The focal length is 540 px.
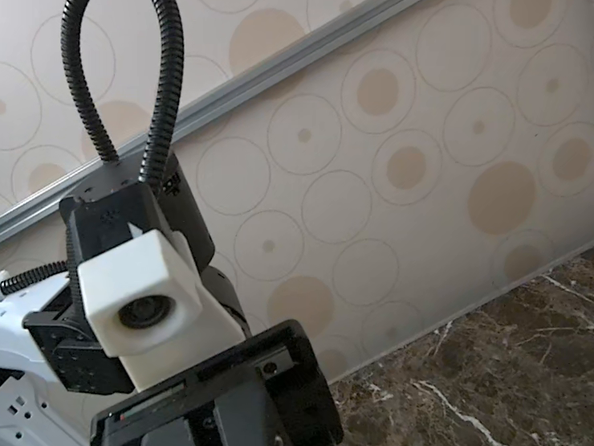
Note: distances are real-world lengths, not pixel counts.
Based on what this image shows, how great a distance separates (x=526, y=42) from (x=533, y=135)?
123 mm

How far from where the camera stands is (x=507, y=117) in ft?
2.66

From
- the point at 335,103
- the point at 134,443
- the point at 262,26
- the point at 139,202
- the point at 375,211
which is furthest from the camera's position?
the point at 375,211

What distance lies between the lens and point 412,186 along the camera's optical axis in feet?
2.66

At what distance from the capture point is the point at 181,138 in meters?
0.70

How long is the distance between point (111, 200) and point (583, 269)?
0.76 meters

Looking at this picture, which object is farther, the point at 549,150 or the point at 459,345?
the point at 549,150

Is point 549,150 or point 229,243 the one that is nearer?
point 229,243

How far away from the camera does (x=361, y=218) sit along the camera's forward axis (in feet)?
2.66

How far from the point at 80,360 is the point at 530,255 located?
74.9 cm

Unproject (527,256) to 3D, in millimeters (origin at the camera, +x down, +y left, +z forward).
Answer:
(51, -353, 884)

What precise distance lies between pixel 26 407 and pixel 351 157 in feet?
1.68

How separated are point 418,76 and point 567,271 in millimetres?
332

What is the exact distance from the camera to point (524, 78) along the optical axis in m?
0.80

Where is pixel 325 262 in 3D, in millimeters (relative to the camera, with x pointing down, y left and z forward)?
(57, -38, 820)

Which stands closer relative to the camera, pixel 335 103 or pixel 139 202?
pixel 139 202

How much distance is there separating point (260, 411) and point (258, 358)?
3.2cm

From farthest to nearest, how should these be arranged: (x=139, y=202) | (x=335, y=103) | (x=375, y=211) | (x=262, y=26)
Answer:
(x=375, y=211), (x=335, y=103), (x=262, y=26), (x=139, y=202)

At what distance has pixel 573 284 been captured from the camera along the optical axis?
775 millimetres

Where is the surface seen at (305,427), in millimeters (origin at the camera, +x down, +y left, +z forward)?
(85, -3, 239)

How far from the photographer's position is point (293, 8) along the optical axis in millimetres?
709

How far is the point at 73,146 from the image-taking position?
698 mm

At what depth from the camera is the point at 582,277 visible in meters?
0.78
